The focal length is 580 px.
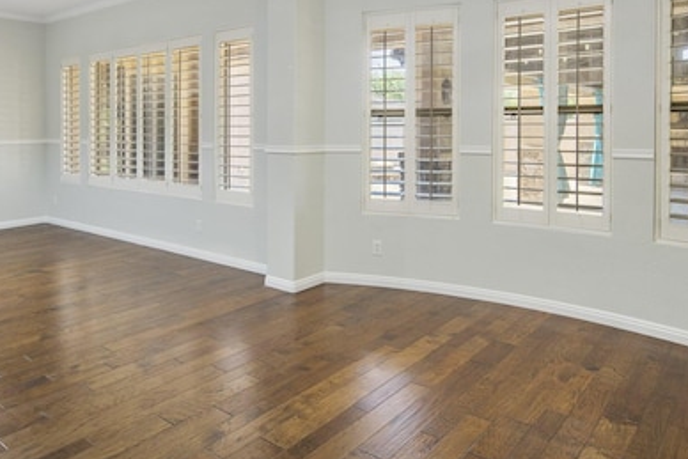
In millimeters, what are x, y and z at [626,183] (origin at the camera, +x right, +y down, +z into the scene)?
(1813, -312, 3862)

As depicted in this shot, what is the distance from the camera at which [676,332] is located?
3792 millimetres

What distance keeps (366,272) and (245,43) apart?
2381 mm

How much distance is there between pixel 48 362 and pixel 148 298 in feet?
4.20

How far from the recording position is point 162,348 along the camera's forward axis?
3.54 m

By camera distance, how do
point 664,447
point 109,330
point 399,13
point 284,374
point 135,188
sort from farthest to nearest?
point 135,188 > point 399,13 > point 109,330 > point 284,374 > point 664,447

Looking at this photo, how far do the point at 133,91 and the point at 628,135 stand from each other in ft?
16.4

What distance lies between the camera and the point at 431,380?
3.20 meters

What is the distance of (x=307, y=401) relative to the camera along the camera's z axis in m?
2.91

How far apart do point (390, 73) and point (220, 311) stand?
7.54 ft

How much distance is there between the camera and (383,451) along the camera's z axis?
2.51 metres

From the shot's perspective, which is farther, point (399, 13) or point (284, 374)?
point (399, 13)

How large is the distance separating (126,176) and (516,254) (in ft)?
14.7

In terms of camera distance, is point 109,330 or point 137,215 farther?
point 137,215

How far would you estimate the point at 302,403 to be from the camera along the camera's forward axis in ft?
9.50

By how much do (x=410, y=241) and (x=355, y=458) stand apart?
252 cm

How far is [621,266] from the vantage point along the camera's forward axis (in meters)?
3.97

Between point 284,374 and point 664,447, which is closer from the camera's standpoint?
point 664,447

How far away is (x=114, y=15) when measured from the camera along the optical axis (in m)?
6.44

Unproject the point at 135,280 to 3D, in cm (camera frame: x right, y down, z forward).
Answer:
(-184, 44, 502)

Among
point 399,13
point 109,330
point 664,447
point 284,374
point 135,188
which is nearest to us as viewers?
point 664,447

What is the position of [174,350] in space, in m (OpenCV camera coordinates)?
(-1.03, 0.72, 3.52)

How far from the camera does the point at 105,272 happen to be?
5.28 metres
